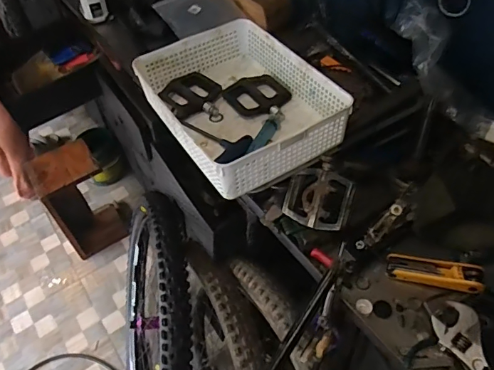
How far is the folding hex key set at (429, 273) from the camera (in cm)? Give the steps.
Opposite edges: (387, 265), (482, 280)
Physical span ~ 14.3 cm
Span in the image = sqrt((482 - 387)**2 + (280 - 265)**2) = 96 px
Focal length ~ 440 px
Distance from the camera = focal length * physical span / span in the image = 440 * 14.3 / 96 = 65.5 cm
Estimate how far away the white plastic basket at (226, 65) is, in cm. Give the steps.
Opposite edges: (199, 168), (345, 90)
Physical span ~ 28.4 cm
Span in the image = sqrt((345 - 199)**2 + (168 - 90)**2) = 166 px
Distance from the camera = focal length * physical span / span in the image = 440 * 28.4 / 166 = 75.3 cm
